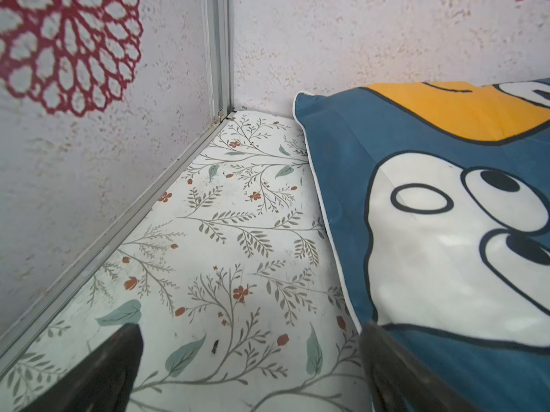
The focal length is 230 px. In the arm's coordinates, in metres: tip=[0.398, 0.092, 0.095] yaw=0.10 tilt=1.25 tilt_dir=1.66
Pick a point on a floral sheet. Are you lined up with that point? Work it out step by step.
Floral sheet: pixel (222, 276)
Where the gripper would land, going straight down: (262, 381)
Error right in the image: about -0.037 m
Error up in the image: about 0.074 m
Image right, in the arm's axes = (cos(yaw), sin(yaw)) = (cos(0.10), sin(0.10)) = (0.995, 0.100)
Image up, in the arm's axes = (-sin(yaw), cos(yaw)) = (-0.100, 0.995)
Move = error right * image right + error up * image up = -0.037 * (0.995, 0.100) + 0.074 * (-0.100, 0.995) = (-0.044, 0.070) m
Goal = tip + move = (0.398, 0.092) + (-0.044, 0.070) = (0.354, 0.162) m
Length of the move = sqrt((-0.044)^2 + 0.070^2) = 0.083 m
Lined up (within 0.02 m)? 0.083 >= 0.02, so no
